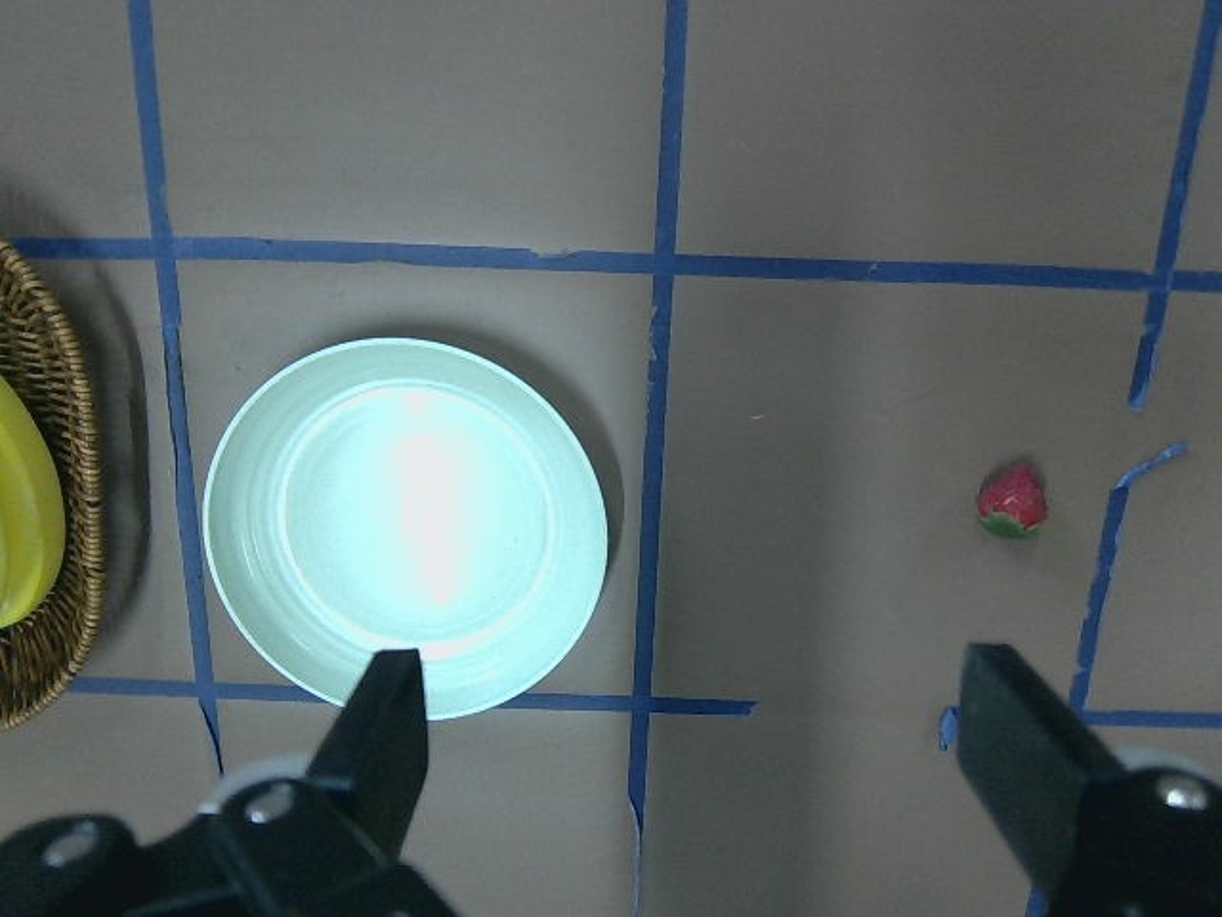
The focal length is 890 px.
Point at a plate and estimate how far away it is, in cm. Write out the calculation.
Pixel: (401, 497)
Edge pixels: (205, 491), (606, 559)
Span in the image = sqrt((606 - 205)**2 + (559 - 491)**2) = 407 px
Physical span ~ 19.7 cm
Depth = focal length * physical span / span in the image = 890 * 19.7 / 407 = 43.1 cm
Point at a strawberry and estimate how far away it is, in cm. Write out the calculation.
Pixel: (1012, 507)
Edge pixels: (1012, 465), (1012, 537)
Span in the image = 537 - 465 = 72 px
Physical span ~ 3.6 cm
Depth = focal length * physical span / span in the image = 890 * 3.6 / 72 = 44.5 cm
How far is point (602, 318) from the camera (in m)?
0.432
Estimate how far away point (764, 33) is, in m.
0.397
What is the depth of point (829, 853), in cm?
51.9
